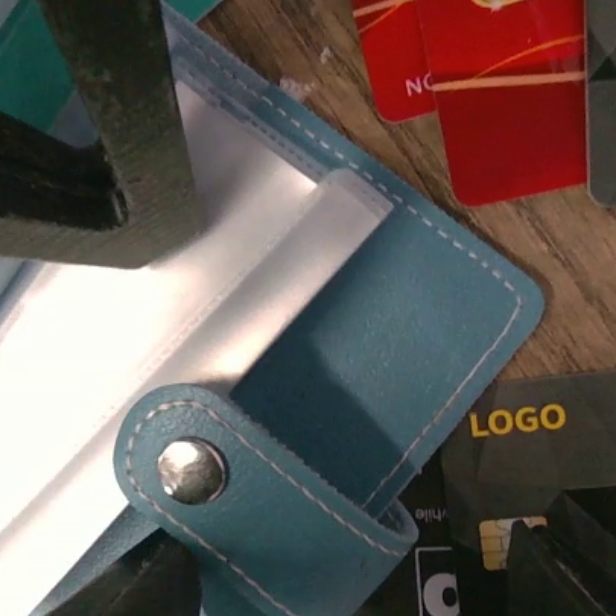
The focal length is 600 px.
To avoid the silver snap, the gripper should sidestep right.
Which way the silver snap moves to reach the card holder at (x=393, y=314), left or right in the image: right.
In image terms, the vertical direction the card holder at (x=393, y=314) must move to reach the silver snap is down.
